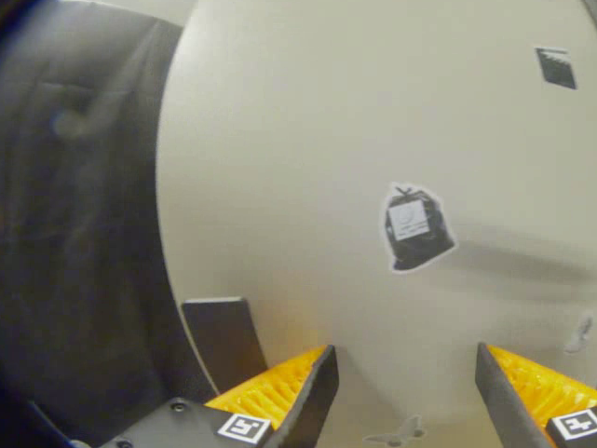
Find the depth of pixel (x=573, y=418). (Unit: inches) roughly 1.7 in
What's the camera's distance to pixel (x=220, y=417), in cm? roughly 7.8 cm
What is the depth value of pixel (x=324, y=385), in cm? roughly 12.5 cm
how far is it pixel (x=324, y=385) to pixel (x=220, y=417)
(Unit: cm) roughly 6.3 cm
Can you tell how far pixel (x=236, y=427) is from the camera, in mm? roughly 74 mm
